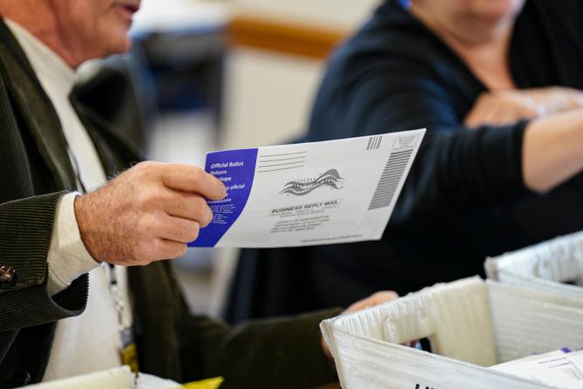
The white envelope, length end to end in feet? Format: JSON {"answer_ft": 0.7}
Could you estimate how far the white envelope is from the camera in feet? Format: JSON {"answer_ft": 4.1}
